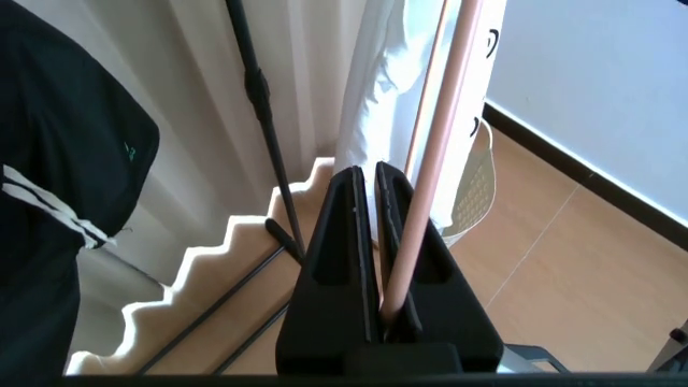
Prompt: How far away from the viewer does the surface at (x=27, y=305) sit?
Response: 14.9 in.

Prompt: Which of the two, the surface at (x=194, y=17) or the surface at (x=636, y=363), is further from the camera?
Response: The surface at (x=636, y=363).

Prompt: Which is the more faraway one, the surface at (x=516, y=111) or the surface at (x=241, y=332)?
Response: The surface at (x=516, y=111).

Prompt: Estimate how far from the lens the surface at (x=553, y=68) is.
Response: 46.9 in.

Prompt: Checking: how far is the surface at (x=561, y=317) from my camera right now?
Response: 45.2 in.

